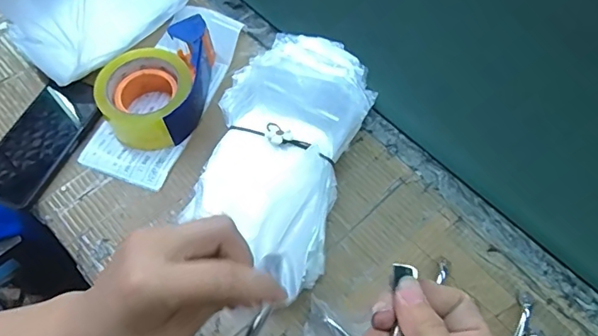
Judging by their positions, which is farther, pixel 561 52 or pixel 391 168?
pixel 561 52

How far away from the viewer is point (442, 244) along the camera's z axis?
50.4cm

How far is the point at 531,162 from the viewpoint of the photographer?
0.693 m

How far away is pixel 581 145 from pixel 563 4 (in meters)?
0.209

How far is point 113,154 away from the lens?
0.544m

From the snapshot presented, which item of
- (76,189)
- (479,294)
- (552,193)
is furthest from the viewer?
(552,193)

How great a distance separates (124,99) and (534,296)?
48.2cm

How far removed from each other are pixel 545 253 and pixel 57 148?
52.9 centimetres

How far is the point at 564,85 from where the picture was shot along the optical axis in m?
0.692

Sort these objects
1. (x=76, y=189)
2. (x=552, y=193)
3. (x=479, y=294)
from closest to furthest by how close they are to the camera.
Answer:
1. (x=479, y=294)
2. (x=76, y=189)
3. (x=552, y=193)

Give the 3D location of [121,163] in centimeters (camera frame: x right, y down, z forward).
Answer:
(-19.6, -0.5, 54.2)

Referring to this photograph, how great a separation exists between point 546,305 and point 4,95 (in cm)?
64.6

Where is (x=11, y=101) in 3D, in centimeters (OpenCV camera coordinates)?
(-34.5, -8.0, 58.8)

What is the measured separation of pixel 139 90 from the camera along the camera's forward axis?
57.3cm

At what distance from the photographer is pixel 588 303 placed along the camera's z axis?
47.5 centimetres

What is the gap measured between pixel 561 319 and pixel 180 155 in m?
0.424

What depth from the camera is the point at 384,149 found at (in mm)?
557

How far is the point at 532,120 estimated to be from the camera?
2.289 ft

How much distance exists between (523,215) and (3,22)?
744 millimetres

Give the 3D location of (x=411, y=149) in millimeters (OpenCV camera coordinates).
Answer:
(129, -21, 558)

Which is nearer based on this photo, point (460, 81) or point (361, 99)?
point (361, 99)

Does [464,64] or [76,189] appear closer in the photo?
[76,189]

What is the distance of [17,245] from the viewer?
782mm
